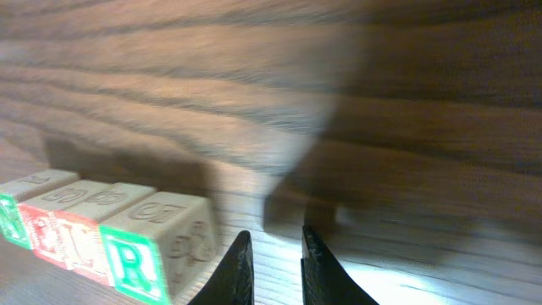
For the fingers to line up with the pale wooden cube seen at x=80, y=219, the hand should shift 72 millimeters to the left.
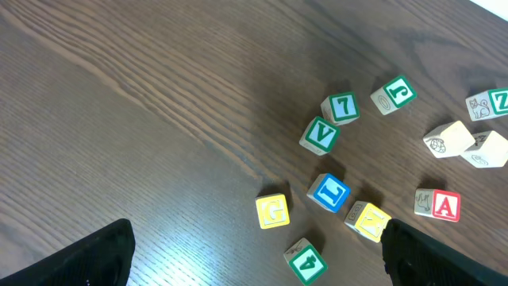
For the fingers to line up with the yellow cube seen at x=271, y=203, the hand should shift 16 millimeters to the right.
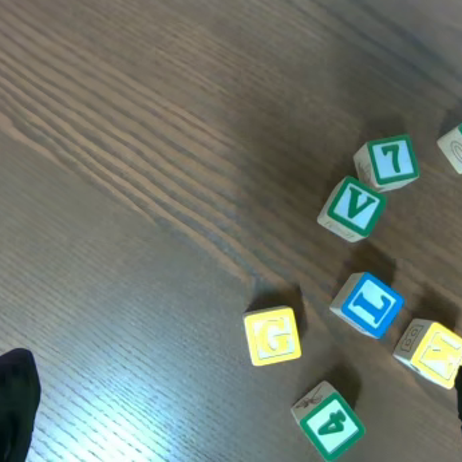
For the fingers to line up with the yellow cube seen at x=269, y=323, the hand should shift 16 millimeters to the right.
